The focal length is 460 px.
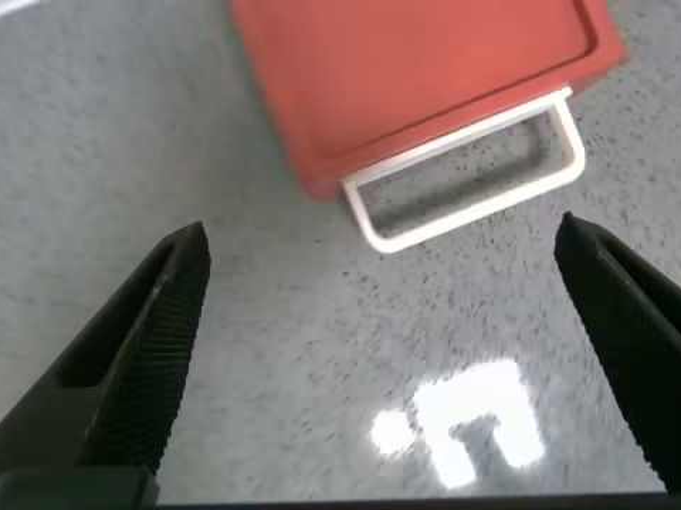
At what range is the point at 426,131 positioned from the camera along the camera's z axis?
24.8 centimetres

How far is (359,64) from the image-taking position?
25.4cm

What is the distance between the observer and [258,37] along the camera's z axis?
25.8cm

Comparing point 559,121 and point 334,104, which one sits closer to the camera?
point 334,104

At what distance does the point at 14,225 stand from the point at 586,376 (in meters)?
0.432

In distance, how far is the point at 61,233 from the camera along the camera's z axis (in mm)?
341

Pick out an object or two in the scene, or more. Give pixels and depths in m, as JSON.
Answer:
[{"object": "box", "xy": [422, 64], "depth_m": 0.252}]

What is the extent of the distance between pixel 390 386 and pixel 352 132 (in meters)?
0.181

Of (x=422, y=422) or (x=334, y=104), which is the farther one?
(x=422, y=422)

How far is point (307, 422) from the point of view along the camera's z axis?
33.1 centimetres

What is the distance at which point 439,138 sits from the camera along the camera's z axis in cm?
26.1

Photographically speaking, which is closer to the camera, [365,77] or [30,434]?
[30,434]

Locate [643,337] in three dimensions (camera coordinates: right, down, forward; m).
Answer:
(0.055, 0.015, 0.081)

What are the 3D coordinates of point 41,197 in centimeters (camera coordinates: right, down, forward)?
(-22.2, -4.3, 34.2)

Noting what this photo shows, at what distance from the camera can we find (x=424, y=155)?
0.280 m

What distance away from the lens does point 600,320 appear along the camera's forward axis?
96mm

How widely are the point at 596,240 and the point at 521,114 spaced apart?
192 millimetres

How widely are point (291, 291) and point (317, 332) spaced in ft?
0.114
